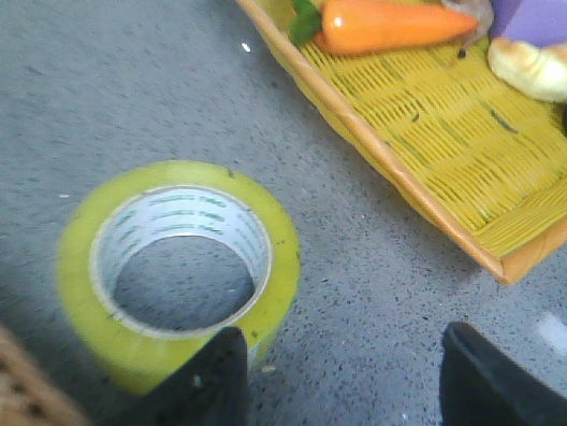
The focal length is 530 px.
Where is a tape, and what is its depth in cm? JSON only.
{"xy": [285, 259], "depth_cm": 27.2}
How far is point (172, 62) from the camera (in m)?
0.38
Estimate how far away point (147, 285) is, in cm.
29.4
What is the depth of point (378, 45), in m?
0.39
